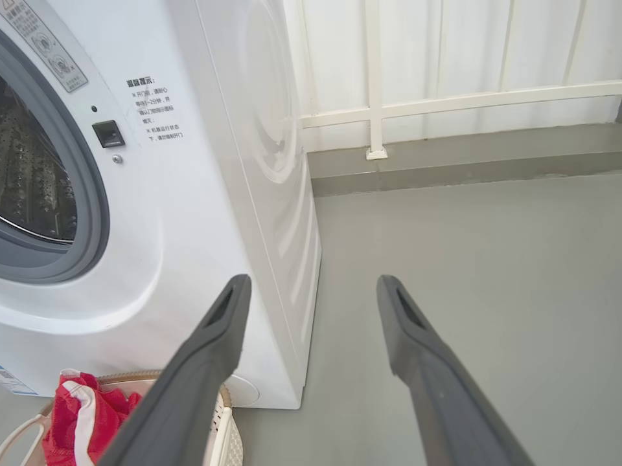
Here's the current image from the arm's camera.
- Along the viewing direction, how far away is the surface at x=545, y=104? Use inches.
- 41.5 inches
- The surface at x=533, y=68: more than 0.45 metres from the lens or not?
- yes
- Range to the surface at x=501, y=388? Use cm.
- 48.4 centimetres
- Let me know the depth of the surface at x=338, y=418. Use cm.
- 48.7 centimetres
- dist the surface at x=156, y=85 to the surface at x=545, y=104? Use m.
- 1.266 metres
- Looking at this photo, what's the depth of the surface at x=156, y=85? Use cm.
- 22.5 centimetres
